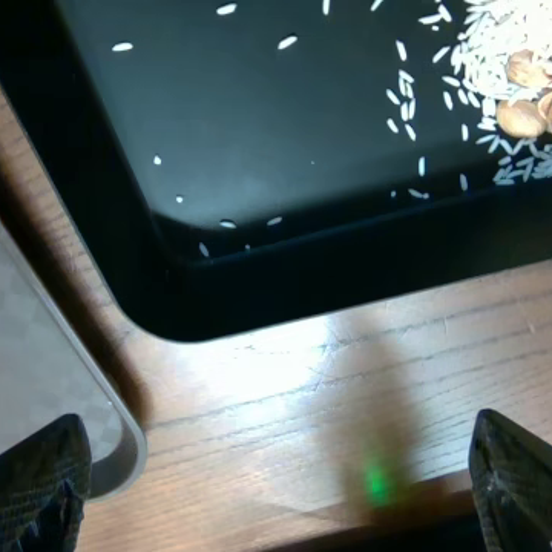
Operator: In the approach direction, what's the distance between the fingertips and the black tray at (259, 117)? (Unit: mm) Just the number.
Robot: 113
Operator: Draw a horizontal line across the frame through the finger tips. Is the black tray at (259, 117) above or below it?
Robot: above
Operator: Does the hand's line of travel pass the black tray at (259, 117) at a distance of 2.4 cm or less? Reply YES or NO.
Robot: NO
